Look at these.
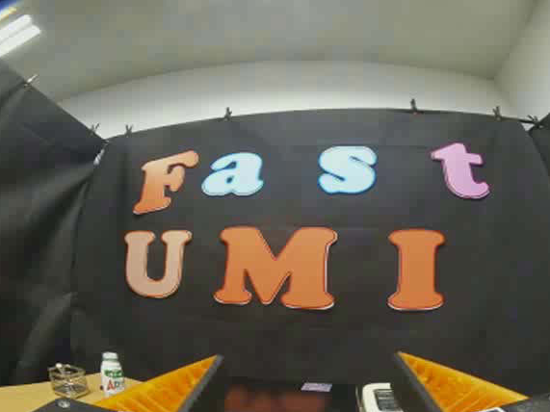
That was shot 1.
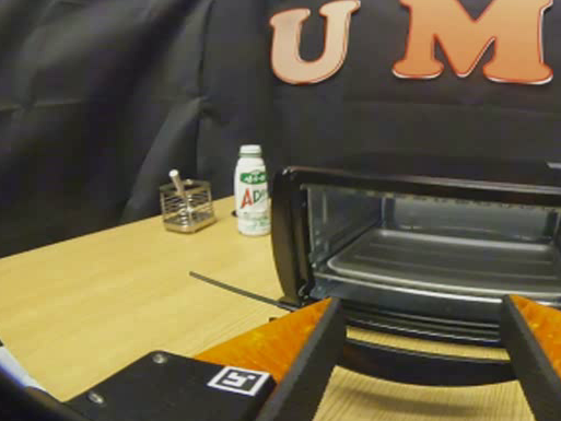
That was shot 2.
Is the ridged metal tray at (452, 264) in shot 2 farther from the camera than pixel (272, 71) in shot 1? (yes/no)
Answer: No.
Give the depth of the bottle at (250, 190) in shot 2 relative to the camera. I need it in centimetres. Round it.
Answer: 65
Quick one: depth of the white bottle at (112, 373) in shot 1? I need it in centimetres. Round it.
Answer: 58
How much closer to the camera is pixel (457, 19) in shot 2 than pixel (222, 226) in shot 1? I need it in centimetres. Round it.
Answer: 40
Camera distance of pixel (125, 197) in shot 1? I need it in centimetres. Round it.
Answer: 120
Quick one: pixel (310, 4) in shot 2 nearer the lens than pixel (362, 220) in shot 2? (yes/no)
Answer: No.
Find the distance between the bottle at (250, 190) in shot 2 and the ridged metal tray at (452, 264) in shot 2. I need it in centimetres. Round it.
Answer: 41
